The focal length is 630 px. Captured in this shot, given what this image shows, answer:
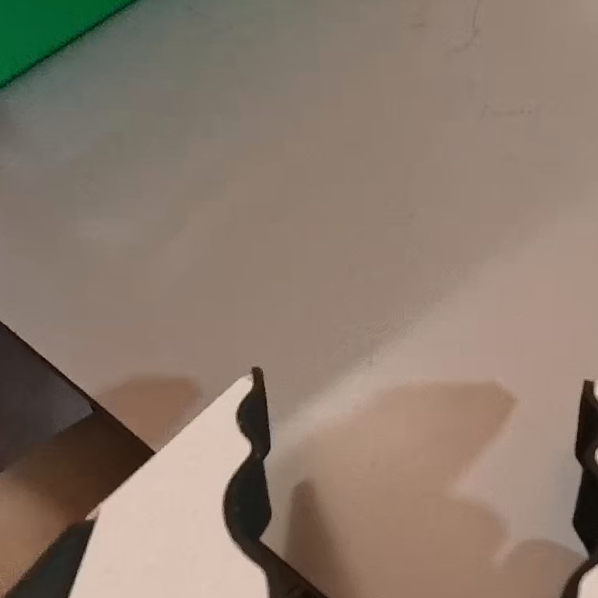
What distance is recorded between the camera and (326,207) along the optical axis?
0.739ft

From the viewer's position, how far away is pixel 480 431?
0.520 ft

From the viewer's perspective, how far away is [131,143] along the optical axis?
26.8 cm

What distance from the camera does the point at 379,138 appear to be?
0.242m

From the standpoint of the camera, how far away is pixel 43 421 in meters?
0.817

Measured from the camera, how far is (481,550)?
138 millimetres

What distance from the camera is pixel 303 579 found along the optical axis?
148 millimetres
